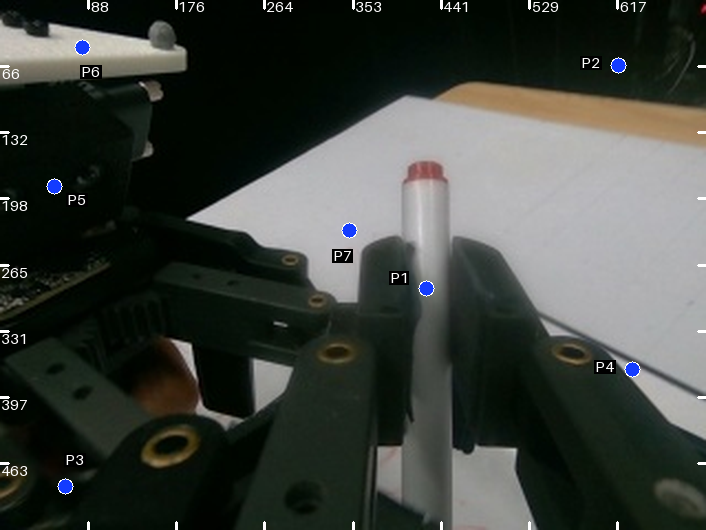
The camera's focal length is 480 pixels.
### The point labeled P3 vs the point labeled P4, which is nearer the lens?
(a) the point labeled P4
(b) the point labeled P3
b

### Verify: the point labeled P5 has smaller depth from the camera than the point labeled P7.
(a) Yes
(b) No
a

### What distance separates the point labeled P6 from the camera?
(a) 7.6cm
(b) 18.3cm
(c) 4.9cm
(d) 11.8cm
d

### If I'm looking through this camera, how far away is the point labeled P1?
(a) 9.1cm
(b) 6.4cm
a

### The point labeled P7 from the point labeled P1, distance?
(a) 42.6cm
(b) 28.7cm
b

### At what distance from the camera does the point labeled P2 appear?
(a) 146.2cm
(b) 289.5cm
a

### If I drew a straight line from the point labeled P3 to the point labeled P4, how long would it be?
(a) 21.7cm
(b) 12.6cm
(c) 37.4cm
a

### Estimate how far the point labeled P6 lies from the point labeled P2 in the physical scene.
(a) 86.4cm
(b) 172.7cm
b

